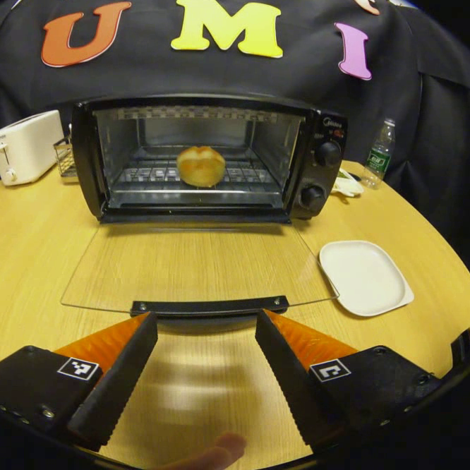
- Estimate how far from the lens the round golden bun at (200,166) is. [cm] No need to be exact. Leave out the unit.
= 28
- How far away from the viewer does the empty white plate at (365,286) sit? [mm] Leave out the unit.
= 231
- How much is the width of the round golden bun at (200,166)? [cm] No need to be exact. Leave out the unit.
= 6
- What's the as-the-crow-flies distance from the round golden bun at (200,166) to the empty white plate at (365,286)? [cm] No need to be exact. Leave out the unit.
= 28
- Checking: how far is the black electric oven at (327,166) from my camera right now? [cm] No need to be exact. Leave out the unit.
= 25
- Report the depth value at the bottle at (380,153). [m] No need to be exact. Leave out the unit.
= 0.40
